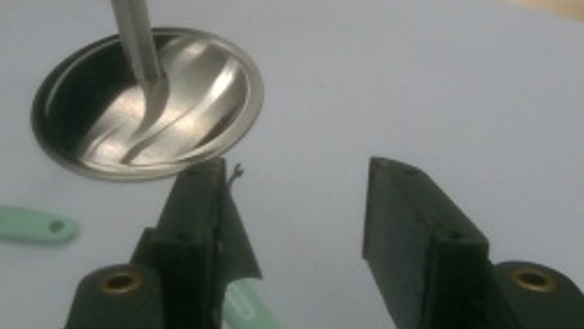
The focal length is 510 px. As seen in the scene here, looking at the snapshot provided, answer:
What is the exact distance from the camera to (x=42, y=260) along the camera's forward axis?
0.242m

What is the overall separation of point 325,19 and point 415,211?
1.083 ft

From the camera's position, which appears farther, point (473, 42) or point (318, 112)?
point (473, 42)

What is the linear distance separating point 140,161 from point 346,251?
0.125m

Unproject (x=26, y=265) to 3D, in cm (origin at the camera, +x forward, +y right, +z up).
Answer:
(24.0, -13.2, -5.0)

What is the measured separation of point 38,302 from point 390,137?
0.212 metres

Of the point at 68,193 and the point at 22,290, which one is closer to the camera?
the point at 22,290

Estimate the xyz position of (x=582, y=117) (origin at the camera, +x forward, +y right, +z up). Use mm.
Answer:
(328, 181, 30)

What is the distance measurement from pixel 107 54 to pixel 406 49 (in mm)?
210

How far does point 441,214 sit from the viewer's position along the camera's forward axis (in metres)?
0.081

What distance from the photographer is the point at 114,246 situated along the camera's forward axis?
24.9 centimetres

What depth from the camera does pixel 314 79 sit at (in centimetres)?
34.3

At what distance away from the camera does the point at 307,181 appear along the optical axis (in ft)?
0.930

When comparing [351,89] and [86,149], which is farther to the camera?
[351,89]

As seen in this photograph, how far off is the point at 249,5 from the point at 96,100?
153mm

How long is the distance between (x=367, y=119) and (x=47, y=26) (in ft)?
0.828

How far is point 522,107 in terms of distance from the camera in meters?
0.333

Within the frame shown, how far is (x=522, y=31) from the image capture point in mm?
388

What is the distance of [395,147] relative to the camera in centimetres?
30.5

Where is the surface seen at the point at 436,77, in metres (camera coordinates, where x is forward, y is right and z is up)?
(0.350, 0.097, 0.059)

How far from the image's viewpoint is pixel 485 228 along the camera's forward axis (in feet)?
0.884

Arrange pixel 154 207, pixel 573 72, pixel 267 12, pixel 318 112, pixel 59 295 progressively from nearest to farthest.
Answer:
pixel 59 295
pixel 154 207
pixel 318 112
pixel 573 72
pixel 267 12

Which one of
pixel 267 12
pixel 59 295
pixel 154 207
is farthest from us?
pixel 267 12
